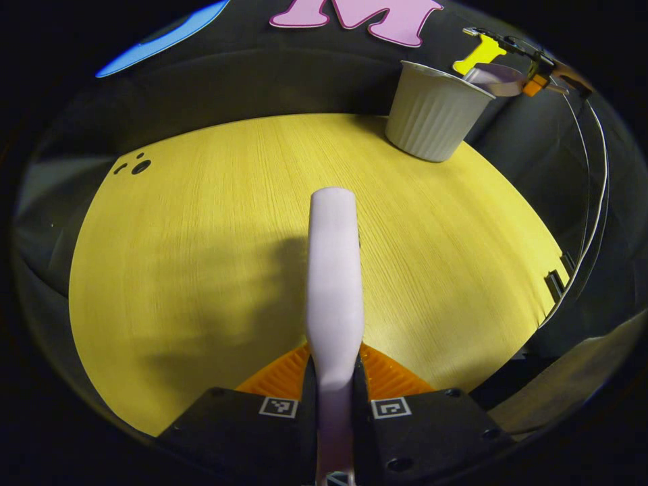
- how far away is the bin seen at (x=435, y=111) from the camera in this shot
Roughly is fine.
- about 29 centimeters
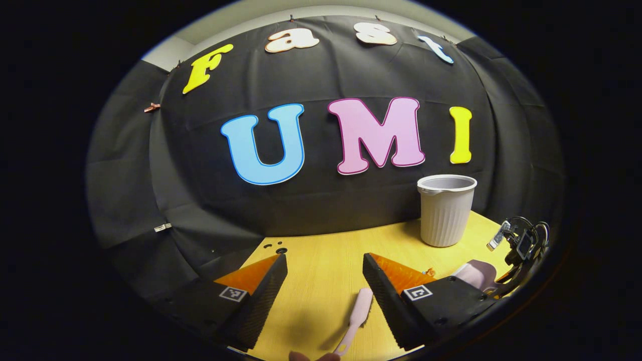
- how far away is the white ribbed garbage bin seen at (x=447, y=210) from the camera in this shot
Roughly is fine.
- about 35 centimeters
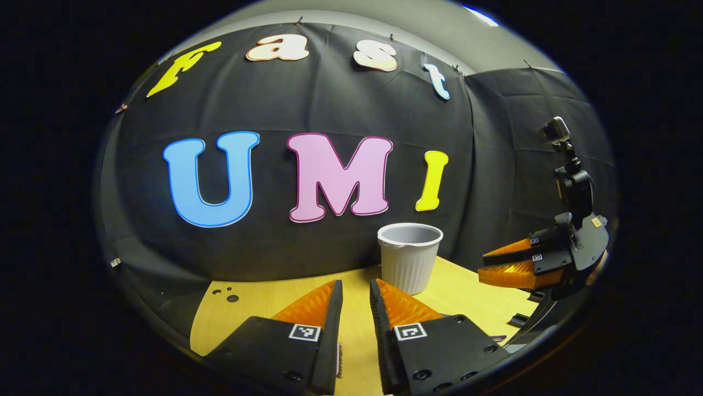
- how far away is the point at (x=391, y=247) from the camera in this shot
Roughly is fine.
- about 50 centimeters
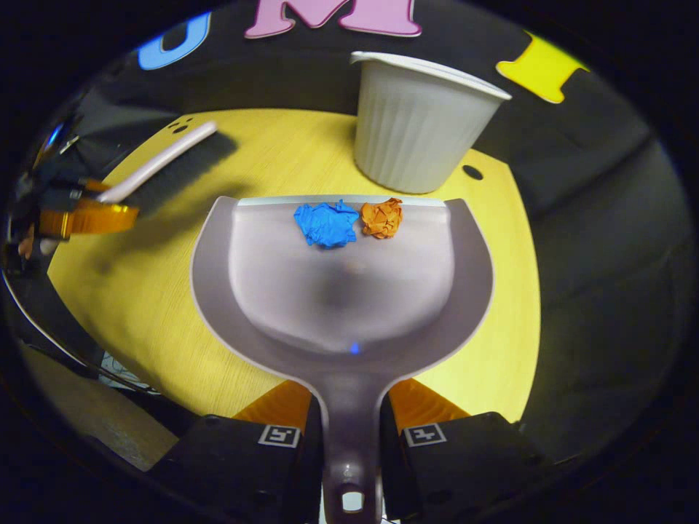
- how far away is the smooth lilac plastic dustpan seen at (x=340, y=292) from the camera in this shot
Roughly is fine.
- about 17 centimeters
